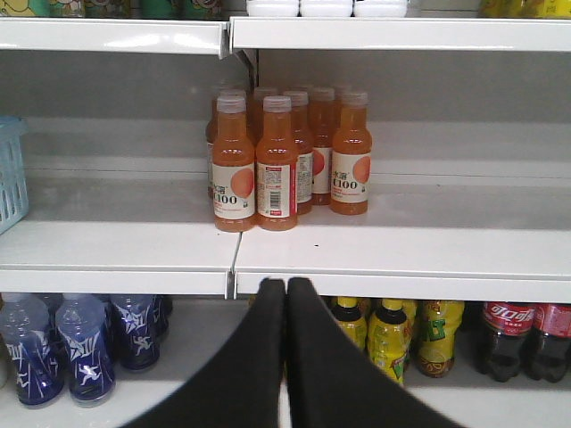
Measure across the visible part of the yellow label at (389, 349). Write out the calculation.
Physical span: about 5.9 cm
Opposite edges: (367, 346), (406, 352)
Span in pixels = sqrt((406 - 367)^2 + (352 - 346)^2) = 39 px
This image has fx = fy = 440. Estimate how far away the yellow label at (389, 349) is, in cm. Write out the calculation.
Distance = focal length * physical span / span in pixels = 440 * 5.9 / 39 = 66.6 cm
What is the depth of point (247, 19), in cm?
44.8
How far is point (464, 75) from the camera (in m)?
0.808
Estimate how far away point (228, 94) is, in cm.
62.7
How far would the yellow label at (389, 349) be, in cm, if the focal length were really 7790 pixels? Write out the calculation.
Distance = focal length * physical span / span in pixels = 7790 * 5.9 / 39 = 1178.5 cm
